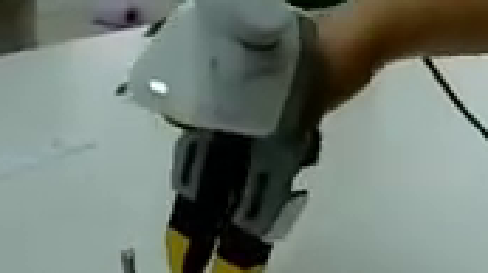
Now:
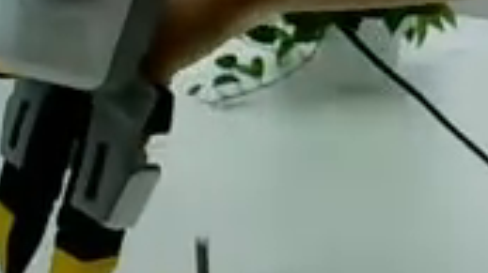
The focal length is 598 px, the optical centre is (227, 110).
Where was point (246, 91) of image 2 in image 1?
hidden
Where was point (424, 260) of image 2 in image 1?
[369, 252]
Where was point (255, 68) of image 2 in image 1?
hidden
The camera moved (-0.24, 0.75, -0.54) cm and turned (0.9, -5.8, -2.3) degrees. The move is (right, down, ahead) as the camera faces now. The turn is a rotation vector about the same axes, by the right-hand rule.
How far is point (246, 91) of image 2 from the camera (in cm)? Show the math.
Match in image 1: hidden, so can't triangulate
Depth ≈ 101.6 cm
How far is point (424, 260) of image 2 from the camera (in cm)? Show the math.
Match in image 1: (369, 252)
Lens distortion: too large to triangulate
Depth ≈ 47.7 cm
